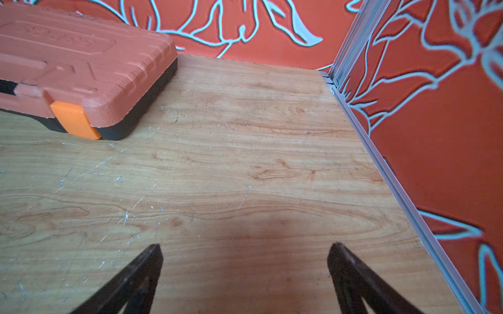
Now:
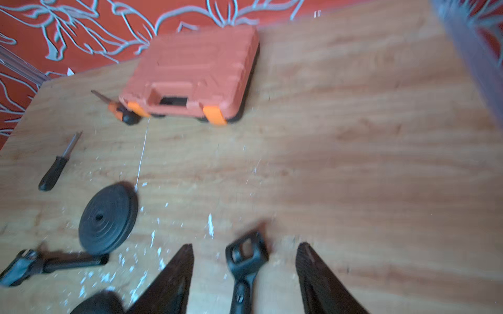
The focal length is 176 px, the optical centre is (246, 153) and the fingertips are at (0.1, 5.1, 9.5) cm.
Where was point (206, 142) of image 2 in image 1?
[46, 164]
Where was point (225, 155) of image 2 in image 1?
[77, 189]
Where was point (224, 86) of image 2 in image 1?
[101, 81]
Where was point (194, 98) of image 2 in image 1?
[37, 83]
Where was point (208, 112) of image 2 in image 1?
[62, 112]
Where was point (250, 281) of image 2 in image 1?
out of view
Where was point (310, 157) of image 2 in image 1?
[218, 200]
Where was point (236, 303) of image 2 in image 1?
out of view
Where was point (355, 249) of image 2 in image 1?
out of view
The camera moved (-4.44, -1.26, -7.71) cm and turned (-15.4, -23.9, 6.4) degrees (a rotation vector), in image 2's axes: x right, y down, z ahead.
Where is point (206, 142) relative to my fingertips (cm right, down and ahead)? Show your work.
Match in image 1: (46, 164)
Lens distortion: small
With the camera's turn undone = (46, 164) rotated by (15.4, 23.9, -6.4) degrees = (164, 132)
Disparity in x = 164 − 206 = -42 px
Pixels from centre = 164 − 246 = -82 px
Depth = (focal length × move right − pixels from centre × move ahead) / disparity = (176 × (-4.44) − (-82) × (-7.71)) / (-42) = (-781.44 − 632.22) / (-42) = -1413.66 / (-42) = 33.7 cm
Right of the camera ≈ -7.6 cm
Down from the camera ≈ -1.9 cm
From the fingertips = (right, down, depth) − fingertips = (-7.6, -1.9, 33.7) − (0.1, 5.1, 9.5) = (-7.7, -7.0, 24.2) cm
Is that point where the fingertips would close? no
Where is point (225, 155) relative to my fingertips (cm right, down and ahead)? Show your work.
Match in image 1: (77, 189)
Lens distortion: small
With the camera's turn undone = (77, 189) rotated by (15.4, 23.9, -6.4) degrees = (186, 148)
Disparity in x = 186 − 225 = -39 px
Pixels from centre = 186 − 246 = -60 px
Depth = (focal length × move right − pixels from centre × move ahead) / disparity = (176 × (-4.44) − (-60) × (-7.71)) / (-39) = (-781.44 − 462.6) / (-39) = -1244.04 / (-39) = 31.9 cm
Right of the camera ≈ -3.6 cm
Down from the camera ≈ 0.4 cm
From the fingertips = (right, down, depth) − fingertips = (-3.6, 0.4, 31.9) − (0.1, 5.1, 9.5) = (-3.7, -4.7, 22.4) cm
Is that point where the fingertips would close? no
